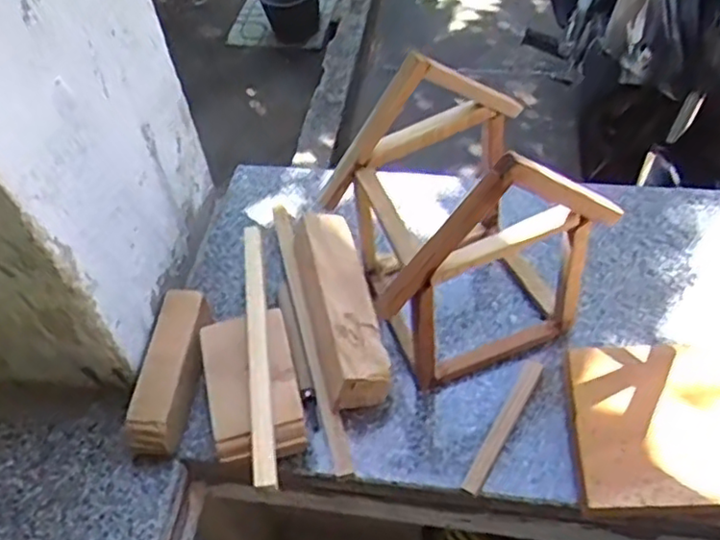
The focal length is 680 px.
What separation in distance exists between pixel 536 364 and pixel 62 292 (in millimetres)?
323

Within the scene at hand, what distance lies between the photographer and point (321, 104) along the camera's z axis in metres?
1.94

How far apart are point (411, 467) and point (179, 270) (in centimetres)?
24.6

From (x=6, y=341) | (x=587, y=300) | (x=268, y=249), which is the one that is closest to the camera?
(x=6, y=341)

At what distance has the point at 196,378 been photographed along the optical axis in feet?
1.60

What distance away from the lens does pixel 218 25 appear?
2698 millimetres

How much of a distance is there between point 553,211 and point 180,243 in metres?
0.30

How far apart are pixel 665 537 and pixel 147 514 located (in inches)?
13.61

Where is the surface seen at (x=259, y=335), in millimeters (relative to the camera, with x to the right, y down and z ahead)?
(-70, 46, 472)

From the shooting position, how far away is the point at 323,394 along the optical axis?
19.03 inches

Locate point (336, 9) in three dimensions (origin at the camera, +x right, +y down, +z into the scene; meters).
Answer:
(-0.086, -0.971, 2.528)

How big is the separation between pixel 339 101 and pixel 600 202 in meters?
1.62

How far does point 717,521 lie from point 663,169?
0.77m

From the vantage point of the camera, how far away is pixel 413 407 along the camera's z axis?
490 mm

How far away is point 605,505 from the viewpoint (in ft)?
1.37

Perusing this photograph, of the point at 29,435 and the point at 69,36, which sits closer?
the point at 69,36

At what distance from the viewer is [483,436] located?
1.545 ft

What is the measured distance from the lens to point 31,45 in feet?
1.15

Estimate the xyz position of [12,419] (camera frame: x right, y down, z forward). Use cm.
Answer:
(-25.9, 11.2, 50.7)

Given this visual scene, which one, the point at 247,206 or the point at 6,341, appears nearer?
the point at 6,341

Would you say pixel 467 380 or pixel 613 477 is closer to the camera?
pixel 613 477

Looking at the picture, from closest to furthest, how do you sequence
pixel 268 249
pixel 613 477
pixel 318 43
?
1. pixel 613 477
2. pixel 268 249
3. pixel 318 43

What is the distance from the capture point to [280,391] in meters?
0.46
